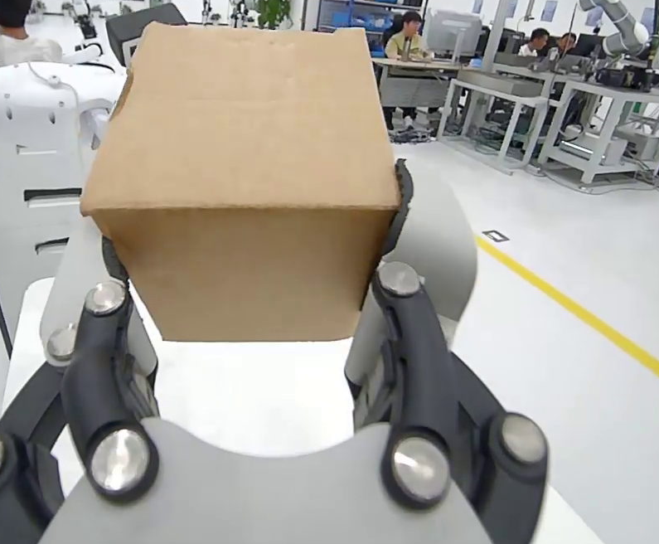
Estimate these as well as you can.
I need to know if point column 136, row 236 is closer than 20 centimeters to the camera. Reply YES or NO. YES
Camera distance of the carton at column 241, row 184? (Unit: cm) Around 9.4 centimeters
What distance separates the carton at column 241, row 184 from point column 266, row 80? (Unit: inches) Around 1.6 inches
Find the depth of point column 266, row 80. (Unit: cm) Around 11.3 centimeters
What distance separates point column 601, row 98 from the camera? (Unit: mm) Around 3571 millimeters
